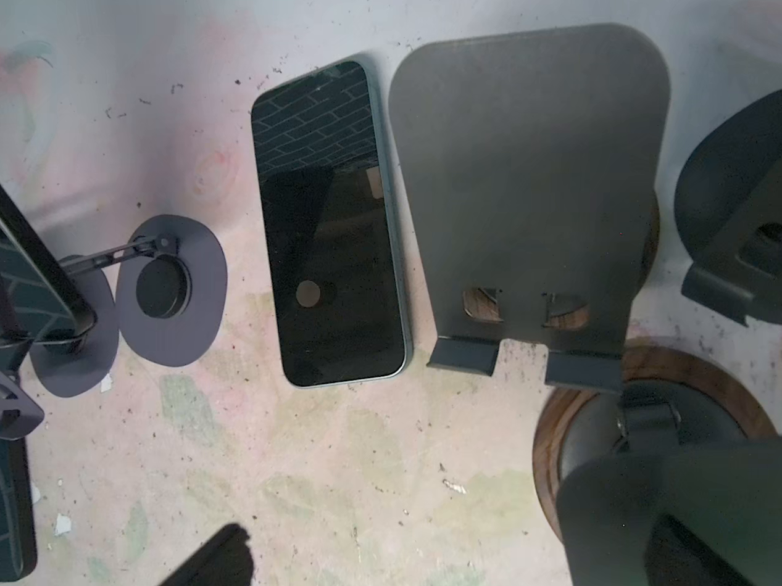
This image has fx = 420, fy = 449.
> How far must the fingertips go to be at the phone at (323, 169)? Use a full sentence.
The gap between the jaw tips and the phone at (323, 169) is about 6.8 inches.
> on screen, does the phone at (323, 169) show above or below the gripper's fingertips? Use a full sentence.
In the frame, the phone at (323, 169) is above the gripper's fingertips.
